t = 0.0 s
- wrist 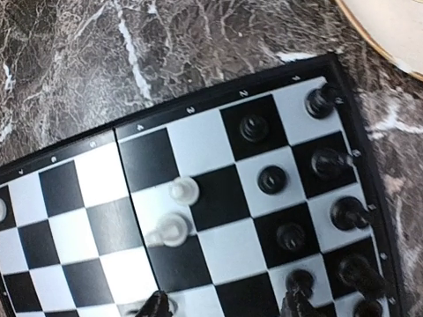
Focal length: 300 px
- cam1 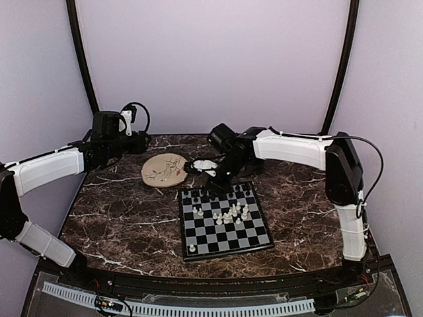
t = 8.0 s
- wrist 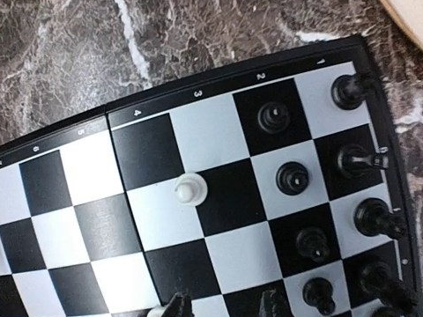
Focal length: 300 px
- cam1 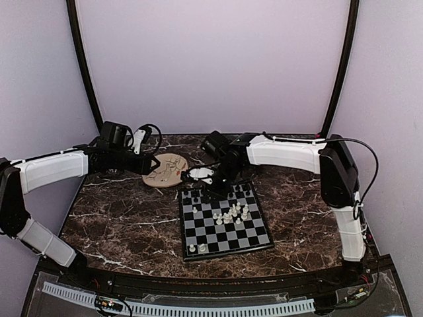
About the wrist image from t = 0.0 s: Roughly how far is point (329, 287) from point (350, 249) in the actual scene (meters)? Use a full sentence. Measured in 3D, the distance from point (329, 287) to point (350, 249) is 0.025 m.
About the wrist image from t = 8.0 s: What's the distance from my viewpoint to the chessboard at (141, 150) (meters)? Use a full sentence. Along the camera's viewing axis, the chessboard at (141, 150) is 0.146 m out.
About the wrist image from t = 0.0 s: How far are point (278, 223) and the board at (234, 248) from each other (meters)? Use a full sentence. The Euclidean distance from point (278, 223) to the board at (234, 248) measures 0.028 m.
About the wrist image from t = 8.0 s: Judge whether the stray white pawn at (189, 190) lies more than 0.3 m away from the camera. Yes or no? no
